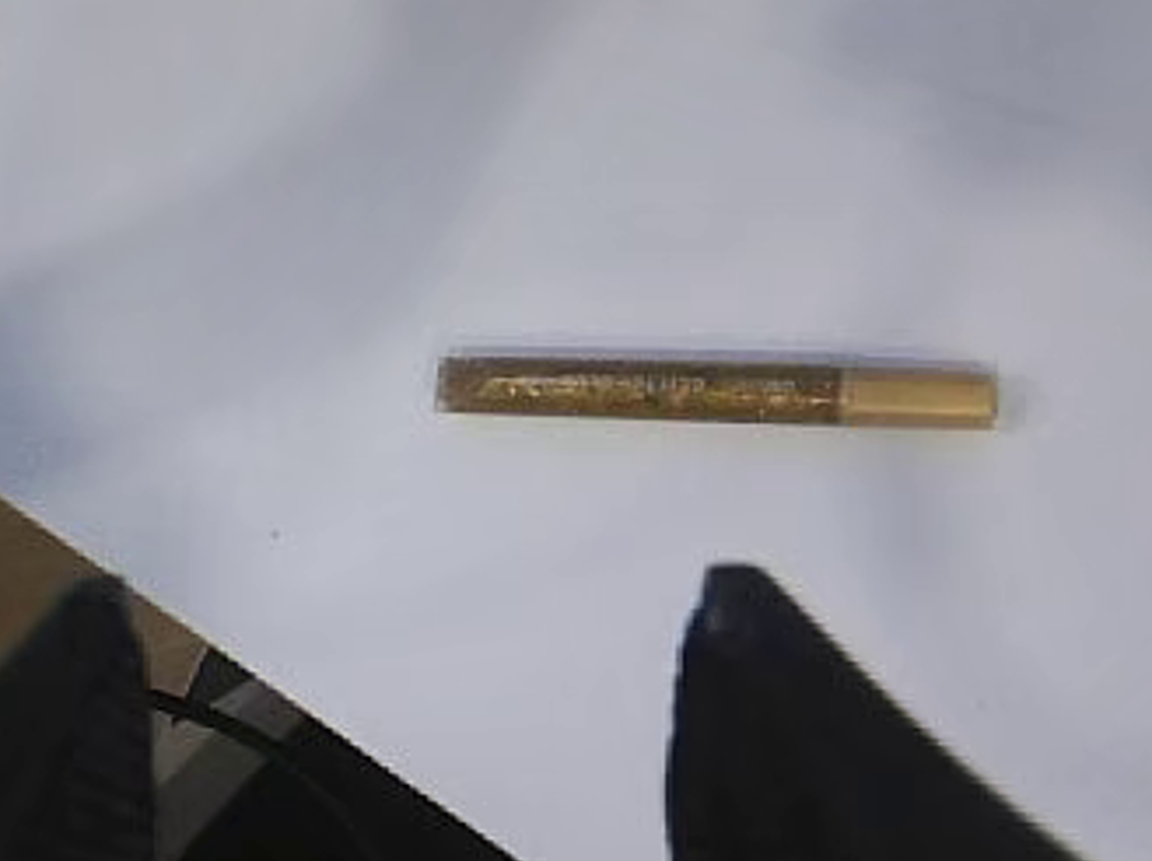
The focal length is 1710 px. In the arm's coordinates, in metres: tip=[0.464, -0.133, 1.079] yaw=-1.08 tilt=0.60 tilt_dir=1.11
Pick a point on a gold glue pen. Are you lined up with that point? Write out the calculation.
Gold glue pen: at (530, 386)
Where the gripper would land if it went straight down: (841, 427)
Offset right in the image ~ -0.074 m
Offset up in the image ~ 0.009 m
Image right, in the arm's axes = (cos(yaw), sin(yaw)) = (cos(-1.08), sin(-1.08)) = (0.471, -0.882)
Image up, in the arm's axes = (-sin(yaw), cos(yaw)) = (0.882, 0.471)
Move = offset right * image right + offset up * image up = -0.074 * (0.471, -0.882) + 0.009 * (0.882, 0.471) = (-0.027, 0.070) m
New position = tip + move = (0.464, -0.133) + (-0.027, 0.070) = (0.437, -0.063) m
Distance to move = sqrt((-0.027)**2 + 0.070**2) = 0.075 m
Lined up (within 0.02 m)? 0.075 >= 0.02, so no
